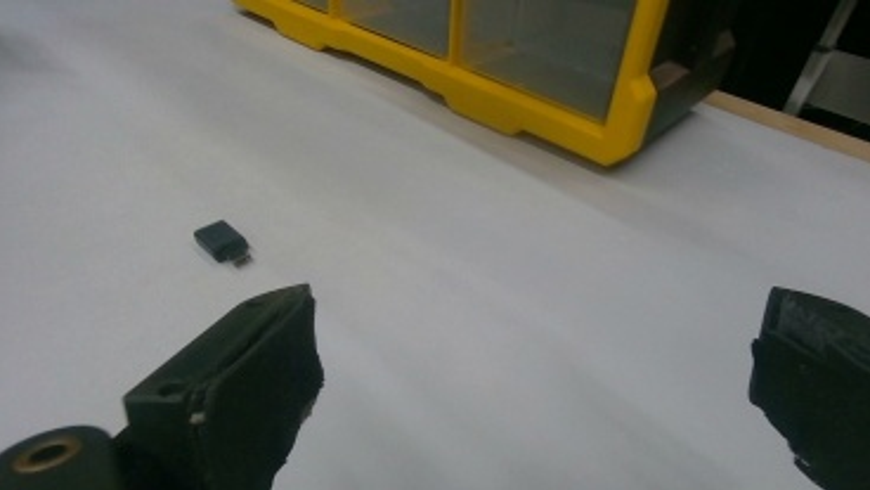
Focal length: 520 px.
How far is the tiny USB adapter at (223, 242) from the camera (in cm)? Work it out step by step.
Physical size ~ 2.5 cm
Endpoints: (206, 225), (245, 264)
Size in the image = sqrt((245 - 206)**2 + (264 - 225)**2) = 55 px
Distance from the camera = focal length * physical size / size in the image = 520 * 2.5 / 55 = 23.6 cm
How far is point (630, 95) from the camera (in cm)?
26.3
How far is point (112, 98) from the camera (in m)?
0.319
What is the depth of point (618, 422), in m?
0.176
